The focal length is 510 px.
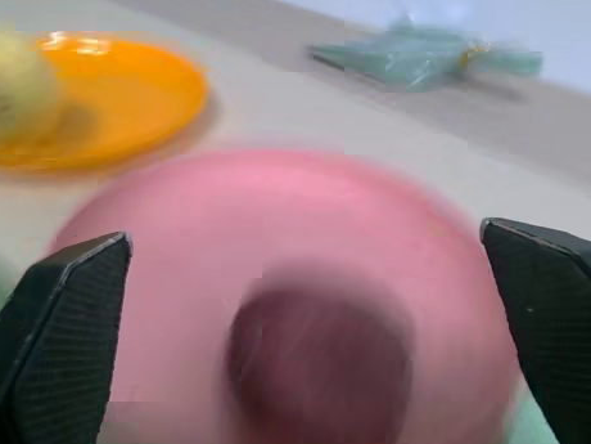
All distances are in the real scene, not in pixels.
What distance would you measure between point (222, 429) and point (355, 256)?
0.11m

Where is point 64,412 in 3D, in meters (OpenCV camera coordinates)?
(-0.031, 0.026, 0.066)

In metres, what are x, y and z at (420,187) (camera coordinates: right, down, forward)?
(0.076, -0.021, 0.317)

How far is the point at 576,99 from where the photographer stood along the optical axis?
481mm

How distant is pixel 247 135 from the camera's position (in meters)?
0.35

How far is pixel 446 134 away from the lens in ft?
1.27

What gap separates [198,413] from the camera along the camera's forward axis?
16.8 cm

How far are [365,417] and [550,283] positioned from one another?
0.11m

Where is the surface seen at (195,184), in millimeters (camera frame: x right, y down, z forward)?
(-55, -21, 276)

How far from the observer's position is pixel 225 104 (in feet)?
1.26

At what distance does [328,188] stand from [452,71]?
0.28 metres

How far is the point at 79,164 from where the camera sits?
0.931ft

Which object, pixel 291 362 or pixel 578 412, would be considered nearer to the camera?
pixel 578 412

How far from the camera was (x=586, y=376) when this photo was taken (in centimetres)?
7.3

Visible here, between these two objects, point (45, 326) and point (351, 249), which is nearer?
point (45, 326)

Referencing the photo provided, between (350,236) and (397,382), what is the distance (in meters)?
0.09

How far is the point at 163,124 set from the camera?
1.106 feet

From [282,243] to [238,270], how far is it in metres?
0.03

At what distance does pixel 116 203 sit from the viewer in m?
0.25

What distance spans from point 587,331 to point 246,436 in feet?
0.39

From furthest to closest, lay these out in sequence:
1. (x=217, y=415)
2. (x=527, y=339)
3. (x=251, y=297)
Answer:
(x=251, y=297)
(x=217, y=415)
(x=527, y=339)

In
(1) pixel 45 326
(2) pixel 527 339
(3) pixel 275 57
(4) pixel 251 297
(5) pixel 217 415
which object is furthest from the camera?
(3) pixel 275 57

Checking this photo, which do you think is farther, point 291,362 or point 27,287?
point 291,362
